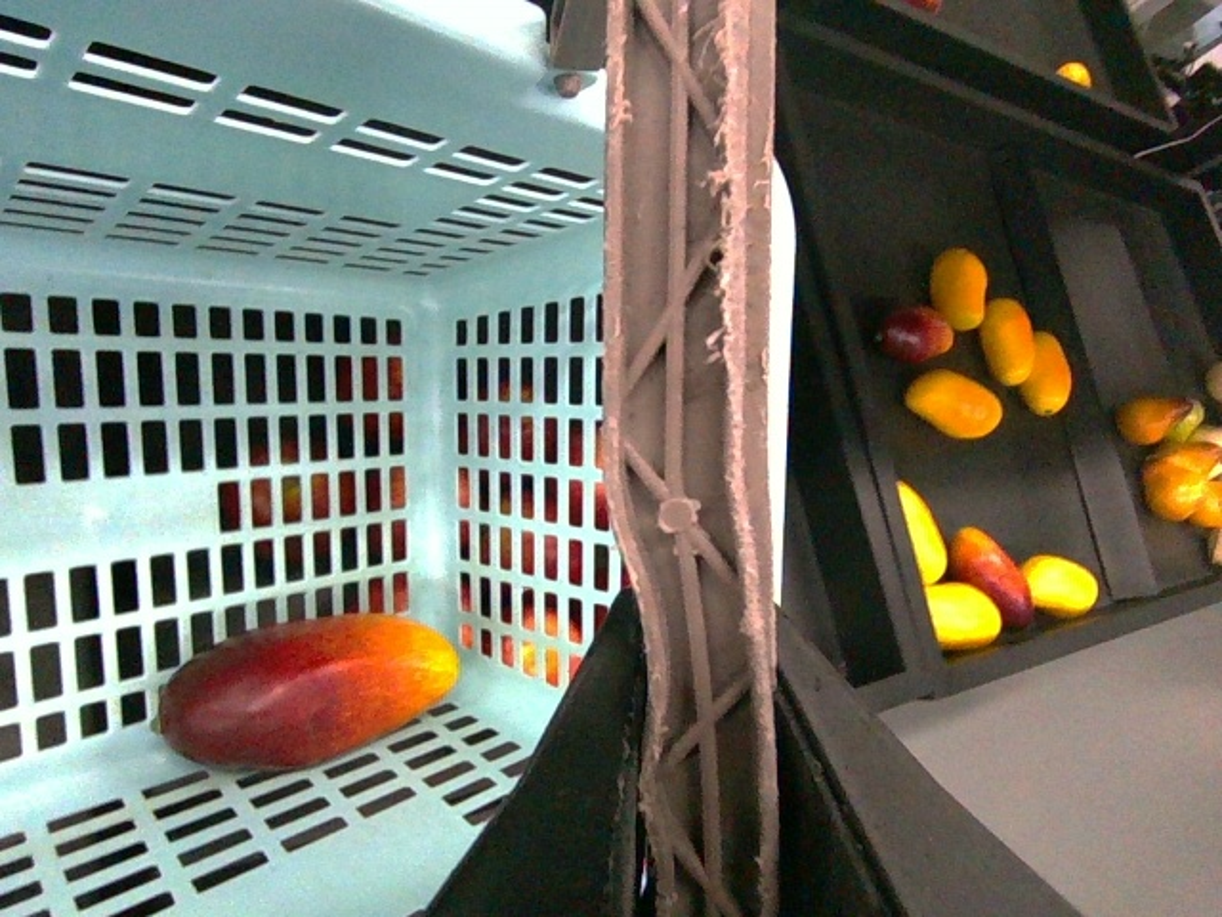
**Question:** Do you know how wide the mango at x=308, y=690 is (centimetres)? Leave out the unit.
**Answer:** 5.8

